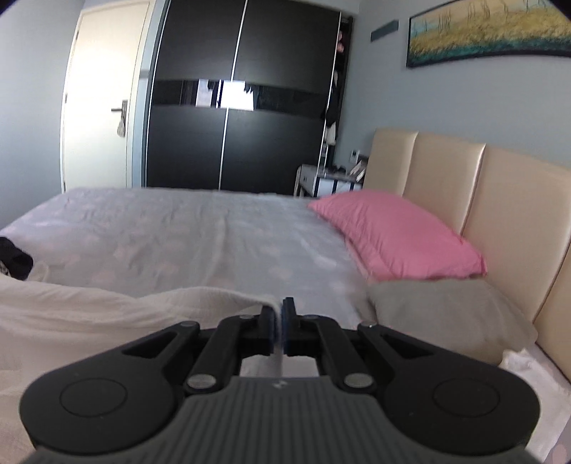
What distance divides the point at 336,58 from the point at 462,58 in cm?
153.5

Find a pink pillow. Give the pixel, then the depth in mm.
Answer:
[396, 235], 849 mm

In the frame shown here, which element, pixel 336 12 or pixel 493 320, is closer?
pixel 493 320

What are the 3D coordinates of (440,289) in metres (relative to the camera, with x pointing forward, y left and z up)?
(0.619, -0.427, -0.127)

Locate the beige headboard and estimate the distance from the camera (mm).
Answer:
[464, 186], 882 mm

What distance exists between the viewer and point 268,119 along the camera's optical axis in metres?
2.230

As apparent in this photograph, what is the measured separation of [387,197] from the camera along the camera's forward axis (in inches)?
40.94

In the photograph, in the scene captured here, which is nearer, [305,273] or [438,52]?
[305,273]

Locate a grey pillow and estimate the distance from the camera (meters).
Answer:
(445, 314), 0.542 meters

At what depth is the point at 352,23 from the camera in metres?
1.939

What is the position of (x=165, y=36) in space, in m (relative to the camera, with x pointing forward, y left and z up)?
(1.741, 1.037, 1.851)

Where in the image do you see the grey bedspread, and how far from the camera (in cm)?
(178, 235), 91.1 cm

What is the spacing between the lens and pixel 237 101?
2.137 metres

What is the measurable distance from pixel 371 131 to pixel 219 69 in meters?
1.405

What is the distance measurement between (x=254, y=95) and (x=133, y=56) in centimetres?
121.6

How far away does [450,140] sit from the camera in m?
0.960

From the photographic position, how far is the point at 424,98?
1209 mm

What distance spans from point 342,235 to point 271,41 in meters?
1.965

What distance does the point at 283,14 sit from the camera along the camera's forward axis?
182.5 cm

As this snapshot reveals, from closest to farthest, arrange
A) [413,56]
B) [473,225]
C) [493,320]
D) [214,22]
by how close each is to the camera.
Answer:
[493,320]
[473,225]
[413,56]
[214,22]

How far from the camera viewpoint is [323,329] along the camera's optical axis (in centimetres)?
8.7
